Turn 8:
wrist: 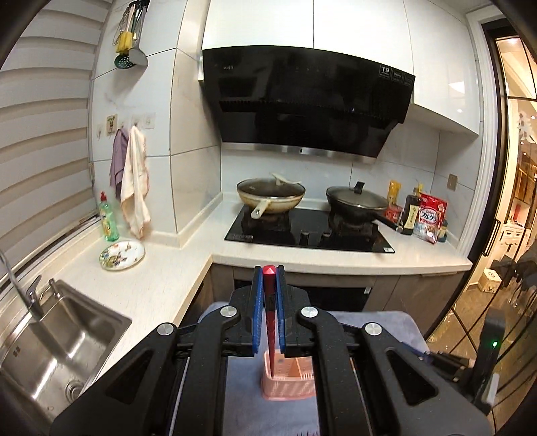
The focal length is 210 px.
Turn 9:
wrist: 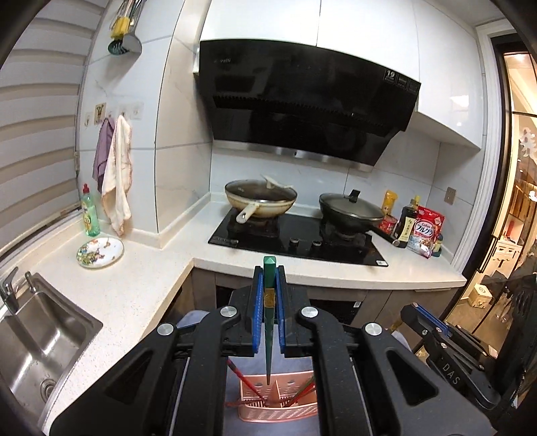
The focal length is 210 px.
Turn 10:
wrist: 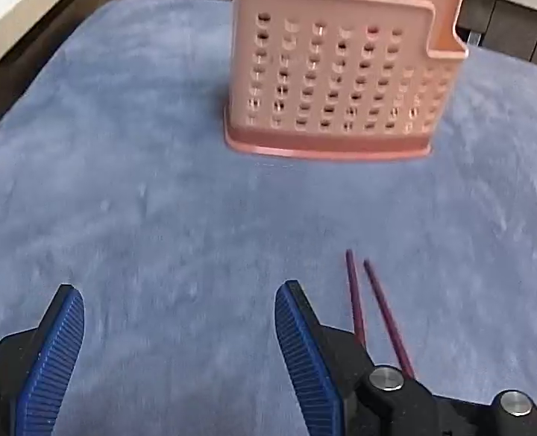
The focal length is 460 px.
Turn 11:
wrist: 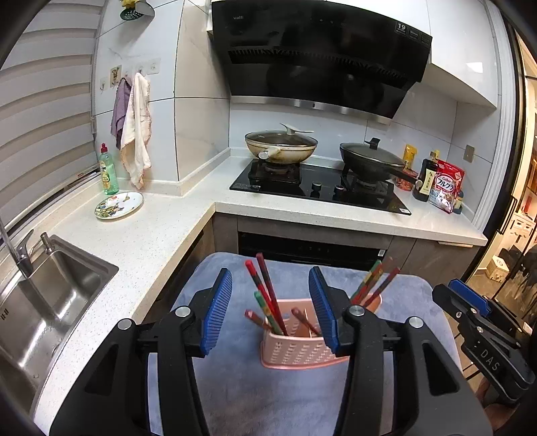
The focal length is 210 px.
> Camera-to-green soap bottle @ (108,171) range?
64.5 centimeters, roughly.
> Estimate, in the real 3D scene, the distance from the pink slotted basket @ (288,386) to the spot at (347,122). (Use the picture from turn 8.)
I get 104.5 centimeters.
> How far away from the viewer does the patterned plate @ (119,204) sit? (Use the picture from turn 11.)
About 60.2 centimeters.
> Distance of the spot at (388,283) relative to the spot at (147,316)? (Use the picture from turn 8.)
About 89.3 centimeters, straight-line.
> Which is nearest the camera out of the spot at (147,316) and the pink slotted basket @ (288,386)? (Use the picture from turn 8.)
Going with the pink slotted basket @ (288,386).
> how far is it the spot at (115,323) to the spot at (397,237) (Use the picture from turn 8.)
Around 123.4 centimeters, point to point.
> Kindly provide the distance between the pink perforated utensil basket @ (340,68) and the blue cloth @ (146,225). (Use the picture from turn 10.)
I get 17.4 centimeters.
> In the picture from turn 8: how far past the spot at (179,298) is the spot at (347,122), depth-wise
37.2 centimeters behind.
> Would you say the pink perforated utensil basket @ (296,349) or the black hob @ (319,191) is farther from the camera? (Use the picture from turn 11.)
The black hob is farther.
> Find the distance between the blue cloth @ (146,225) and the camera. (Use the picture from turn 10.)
About 30.6 centimeters from the camera.
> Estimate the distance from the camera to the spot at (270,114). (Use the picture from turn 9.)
Close to 87.2 centimeters.
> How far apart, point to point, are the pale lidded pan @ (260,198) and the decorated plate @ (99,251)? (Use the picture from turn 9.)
About 66.1 centimeters apart.
